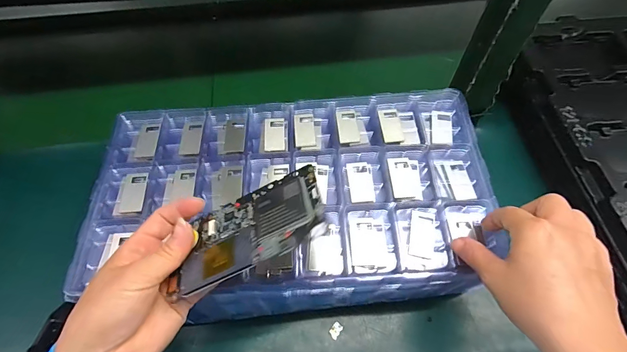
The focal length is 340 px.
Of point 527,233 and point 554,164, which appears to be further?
point 554,164

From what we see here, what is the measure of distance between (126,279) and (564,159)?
0.488 meters

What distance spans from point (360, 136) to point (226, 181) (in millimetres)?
148

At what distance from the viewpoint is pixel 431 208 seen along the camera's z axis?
0.327 m

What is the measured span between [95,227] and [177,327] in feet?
0.455

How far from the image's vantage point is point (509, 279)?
0.236 metres

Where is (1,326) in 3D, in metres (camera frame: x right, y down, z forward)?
(-0.419, 0.203, 0.456)

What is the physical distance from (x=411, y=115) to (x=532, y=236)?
0.185m

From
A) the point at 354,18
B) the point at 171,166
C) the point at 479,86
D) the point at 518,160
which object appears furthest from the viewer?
the point at 354,18

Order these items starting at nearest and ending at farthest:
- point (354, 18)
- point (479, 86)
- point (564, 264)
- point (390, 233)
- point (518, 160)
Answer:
point (564, 264)
point (390, 233)
point (479, 86)
point (518, 160)
point (354, 18)

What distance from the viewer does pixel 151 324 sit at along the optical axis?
23.2cm

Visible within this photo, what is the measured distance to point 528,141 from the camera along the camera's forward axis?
482 mm

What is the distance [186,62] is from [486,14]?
620mm

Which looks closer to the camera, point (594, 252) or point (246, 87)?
point (594, 252)

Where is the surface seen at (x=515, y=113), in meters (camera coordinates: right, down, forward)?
(0.304, -0.094, 0.510)

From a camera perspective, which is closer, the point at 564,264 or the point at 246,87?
the point at 564,264

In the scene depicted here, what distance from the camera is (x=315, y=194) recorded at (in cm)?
23.6

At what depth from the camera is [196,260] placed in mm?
242

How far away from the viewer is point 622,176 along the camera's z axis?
0.390m

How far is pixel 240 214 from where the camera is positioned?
0.844 ft

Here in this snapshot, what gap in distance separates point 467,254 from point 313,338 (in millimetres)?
187

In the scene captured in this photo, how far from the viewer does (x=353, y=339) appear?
0.363 metres

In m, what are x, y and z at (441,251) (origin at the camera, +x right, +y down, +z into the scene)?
(0.116, 0.069, 0.309)
